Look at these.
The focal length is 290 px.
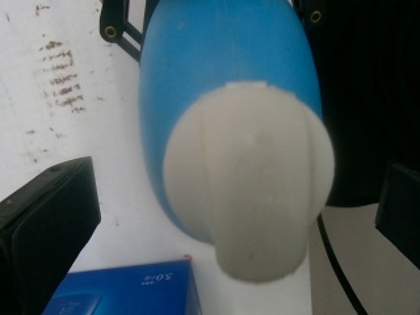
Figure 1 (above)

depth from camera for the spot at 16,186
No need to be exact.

322 mm

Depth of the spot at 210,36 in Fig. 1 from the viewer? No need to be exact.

67 mm

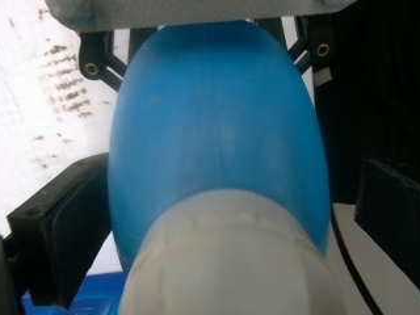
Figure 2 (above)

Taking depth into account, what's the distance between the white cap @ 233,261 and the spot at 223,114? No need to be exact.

34 mm

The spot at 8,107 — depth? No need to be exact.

294 mm

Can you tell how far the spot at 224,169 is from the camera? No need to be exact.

68 mm

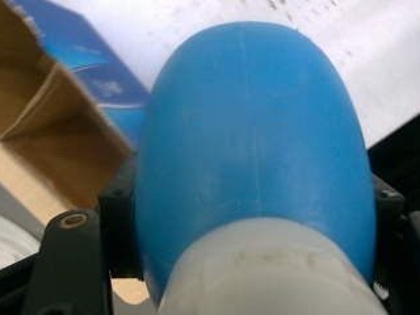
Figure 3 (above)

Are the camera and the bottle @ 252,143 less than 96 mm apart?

Yep

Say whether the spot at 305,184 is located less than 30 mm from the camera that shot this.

Nope

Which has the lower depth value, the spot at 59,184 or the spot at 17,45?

The spot at 59,184

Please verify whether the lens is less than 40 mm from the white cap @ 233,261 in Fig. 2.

Nope

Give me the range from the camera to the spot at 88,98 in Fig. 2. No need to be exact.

288 mm

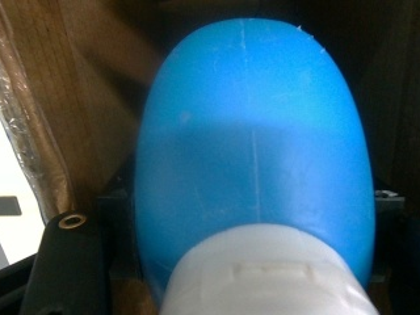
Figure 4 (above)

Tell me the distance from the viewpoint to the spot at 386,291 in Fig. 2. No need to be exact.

1137 mm

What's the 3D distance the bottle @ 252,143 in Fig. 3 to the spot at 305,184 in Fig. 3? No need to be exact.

15 mm

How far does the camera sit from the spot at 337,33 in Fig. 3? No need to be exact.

358 mm

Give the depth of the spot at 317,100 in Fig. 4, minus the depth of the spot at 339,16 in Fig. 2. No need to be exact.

-283 mm

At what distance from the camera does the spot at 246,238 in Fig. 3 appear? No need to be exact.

57 mm

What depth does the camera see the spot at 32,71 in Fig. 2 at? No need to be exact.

282 mm

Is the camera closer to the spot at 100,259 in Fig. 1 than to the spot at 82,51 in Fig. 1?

Nope

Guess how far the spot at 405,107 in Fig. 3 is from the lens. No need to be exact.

375 mm

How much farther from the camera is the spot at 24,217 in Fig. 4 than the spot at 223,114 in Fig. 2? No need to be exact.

215 mm

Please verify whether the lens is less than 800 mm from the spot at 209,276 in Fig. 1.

Yep

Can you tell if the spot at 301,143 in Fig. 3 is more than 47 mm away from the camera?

Yep

